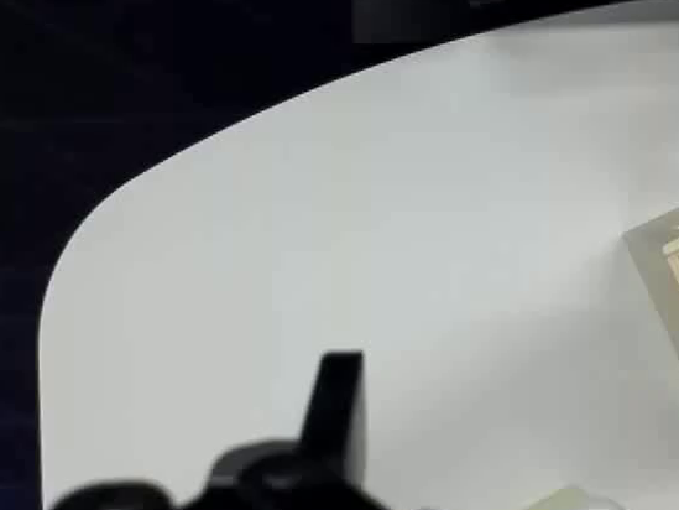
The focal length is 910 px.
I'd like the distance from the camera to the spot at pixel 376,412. 664 millimeters
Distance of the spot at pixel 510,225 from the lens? 641 millimeters
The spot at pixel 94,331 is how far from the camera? 698 millimeters
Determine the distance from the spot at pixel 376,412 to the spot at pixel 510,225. 168 millimeters
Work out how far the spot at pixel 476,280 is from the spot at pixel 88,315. 290 millimeters
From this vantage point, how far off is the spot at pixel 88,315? 698 millimeters
